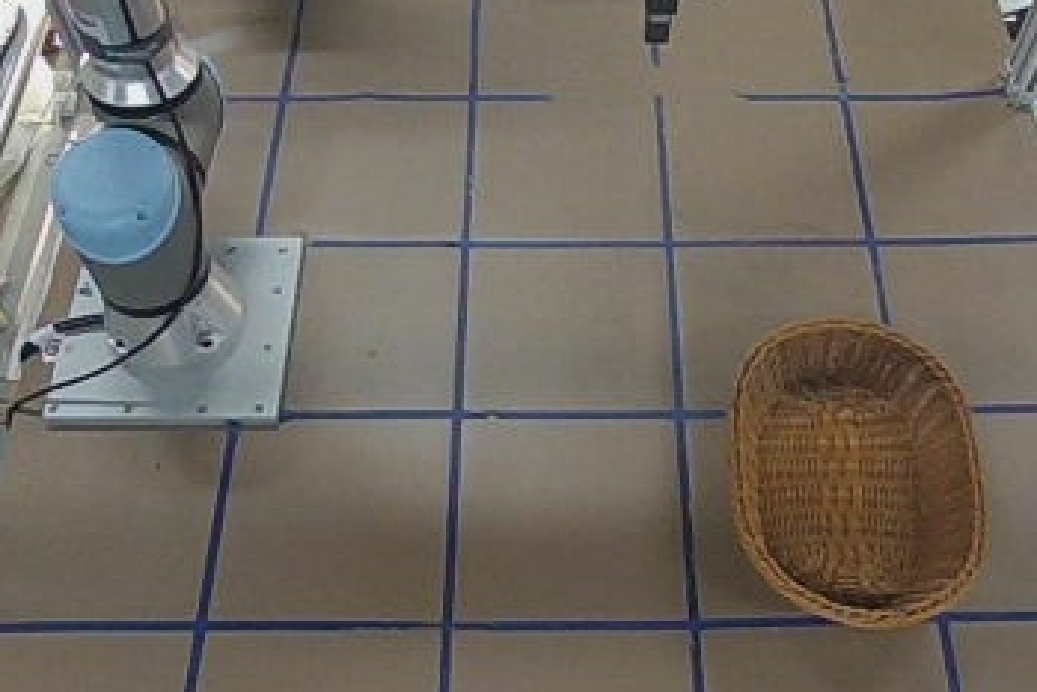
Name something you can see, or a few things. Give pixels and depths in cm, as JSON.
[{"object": "woven wicker basket", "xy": [857, 444], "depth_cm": 114.1}]
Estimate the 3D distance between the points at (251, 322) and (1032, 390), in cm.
86.6
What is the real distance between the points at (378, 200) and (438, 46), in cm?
28.0
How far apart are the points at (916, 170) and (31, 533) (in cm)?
110.2
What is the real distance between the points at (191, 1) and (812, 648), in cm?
121.5
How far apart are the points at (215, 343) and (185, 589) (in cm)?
27.5
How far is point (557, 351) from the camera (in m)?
1.225
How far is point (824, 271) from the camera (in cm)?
127.5
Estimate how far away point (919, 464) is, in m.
1.124
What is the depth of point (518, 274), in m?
1.276
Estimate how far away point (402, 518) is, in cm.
112.1
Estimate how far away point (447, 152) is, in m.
1.380
